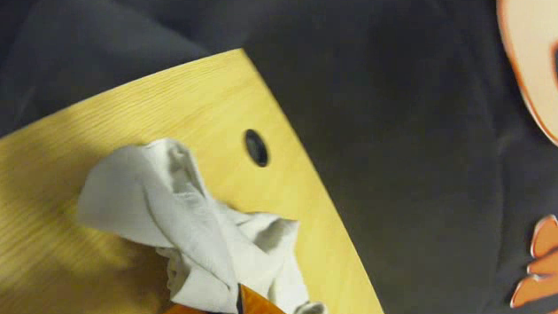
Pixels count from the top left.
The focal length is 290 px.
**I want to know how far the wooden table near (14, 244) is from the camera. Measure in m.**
0.101

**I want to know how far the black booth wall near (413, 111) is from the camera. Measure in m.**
0.417

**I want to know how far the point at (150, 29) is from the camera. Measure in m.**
0.373

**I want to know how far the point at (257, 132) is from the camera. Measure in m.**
0.418

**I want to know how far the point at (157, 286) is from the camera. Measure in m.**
0.177

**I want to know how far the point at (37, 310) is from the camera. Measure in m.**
0.094

